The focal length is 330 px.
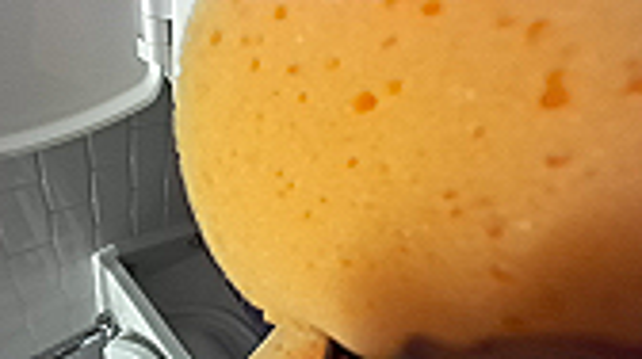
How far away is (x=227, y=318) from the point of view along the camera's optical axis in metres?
0.878

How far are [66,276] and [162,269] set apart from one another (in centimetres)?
22.6

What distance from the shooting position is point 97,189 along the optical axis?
27.44 inches

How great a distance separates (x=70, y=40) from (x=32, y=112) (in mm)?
71

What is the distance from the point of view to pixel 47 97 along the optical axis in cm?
28.9

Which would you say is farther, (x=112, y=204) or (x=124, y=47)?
(x=112, y=204)

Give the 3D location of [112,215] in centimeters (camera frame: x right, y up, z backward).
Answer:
(-45.6, -7.6, -76.2)

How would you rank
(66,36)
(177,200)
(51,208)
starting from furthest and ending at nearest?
1. (177,200)
2. (51,208)
3. (66,36)

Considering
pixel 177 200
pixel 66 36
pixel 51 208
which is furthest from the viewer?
pixel 177 200

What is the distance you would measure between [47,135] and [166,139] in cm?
47.7

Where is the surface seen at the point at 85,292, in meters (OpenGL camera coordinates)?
(-0.560, -0.272, -0.822)

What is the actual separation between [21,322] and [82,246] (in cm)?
21.9

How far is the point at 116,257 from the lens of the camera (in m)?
0.784

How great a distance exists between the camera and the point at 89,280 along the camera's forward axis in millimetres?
813

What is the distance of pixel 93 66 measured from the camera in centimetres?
29.8

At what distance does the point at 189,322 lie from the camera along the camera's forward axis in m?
0.798

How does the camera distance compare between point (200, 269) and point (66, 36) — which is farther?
point (200, 269)

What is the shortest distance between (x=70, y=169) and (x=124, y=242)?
25.4 centimetres

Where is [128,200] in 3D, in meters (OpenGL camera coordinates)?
(-0.425, -0.042, -0.770)

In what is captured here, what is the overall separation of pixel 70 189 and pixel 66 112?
44.6 centimetres

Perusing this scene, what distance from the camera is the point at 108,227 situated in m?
0.770

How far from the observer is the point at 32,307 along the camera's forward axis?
738 mm
